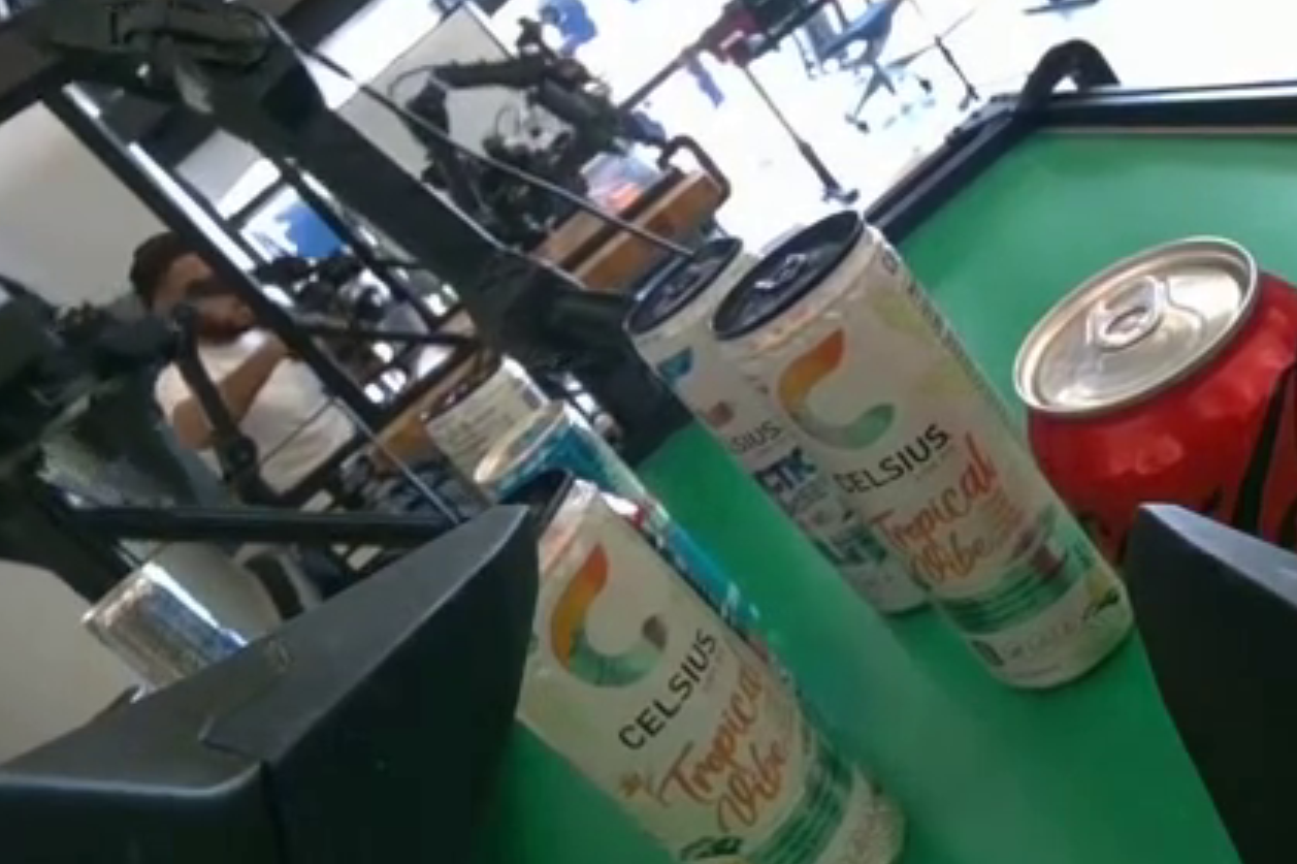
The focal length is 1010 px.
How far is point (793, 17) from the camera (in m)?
3.480
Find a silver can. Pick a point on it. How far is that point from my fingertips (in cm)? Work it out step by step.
Where the fingertips would meet: pixel (861, 568), depth ≈ 10.9 cm
Silver can: pixel (834, 329), depth ≈ 27.9 cm
Forward = object depth − fingertip depth = 27.9 − 10.9 = 17.0 cm
Right of the fingertips ≈ 0.9 cm
Down from the fingertips ≈ -3.7 cm
Straight-line distance = √(forward² + right² + down²) = √(17.0² + 0.9² + (-3.7)²) = 17.4 cm
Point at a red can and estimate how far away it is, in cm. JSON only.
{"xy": [1184, 376], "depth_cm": 19.7}
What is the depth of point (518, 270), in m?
0.708
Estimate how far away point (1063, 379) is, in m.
0.219
